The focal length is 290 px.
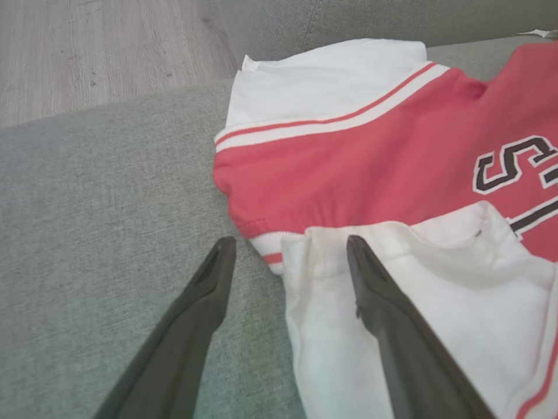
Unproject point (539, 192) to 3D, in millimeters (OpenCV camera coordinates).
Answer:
(141, -9, 145)

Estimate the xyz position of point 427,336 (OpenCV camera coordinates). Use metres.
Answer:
(0.036, 0.031, 0.066)

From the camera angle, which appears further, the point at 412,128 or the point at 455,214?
the point at 412,128

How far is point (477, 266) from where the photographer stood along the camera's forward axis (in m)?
0.124

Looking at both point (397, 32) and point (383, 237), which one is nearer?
point (383, 237)

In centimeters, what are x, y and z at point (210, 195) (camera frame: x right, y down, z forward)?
(-3.7, -0.8, 15.7)

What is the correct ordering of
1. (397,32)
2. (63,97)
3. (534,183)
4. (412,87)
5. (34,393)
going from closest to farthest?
1. (34,393)
2. (534,183)
3. (412,87)
4. (397,32)
5. (63,97)

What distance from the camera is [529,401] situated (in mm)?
99

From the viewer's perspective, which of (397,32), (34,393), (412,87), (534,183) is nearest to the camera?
(34,393)

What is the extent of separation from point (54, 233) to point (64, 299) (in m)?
0.037

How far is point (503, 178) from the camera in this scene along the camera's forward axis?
14.8 cm

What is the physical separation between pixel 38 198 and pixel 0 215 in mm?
21

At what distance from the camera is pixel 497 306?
116mm

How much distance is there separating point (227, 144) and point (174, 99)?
67 mm

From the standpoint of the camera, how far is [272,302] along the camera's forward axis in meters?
0.133

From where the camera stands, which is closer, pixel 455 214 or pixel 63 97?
pixel 455 214

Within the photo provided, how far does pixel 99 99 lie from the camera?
636 millimetres

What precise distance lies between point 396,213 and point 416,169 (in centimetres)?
2.9

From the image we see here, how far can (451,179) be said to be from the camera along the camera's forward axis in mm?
145

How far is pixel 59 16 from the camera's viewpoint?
722mm

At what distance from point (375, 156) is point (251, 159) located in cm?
6.5

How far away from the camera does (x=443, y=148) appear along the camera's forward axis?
15.0 centimetres

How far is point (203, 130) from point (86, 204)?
0.257 feet
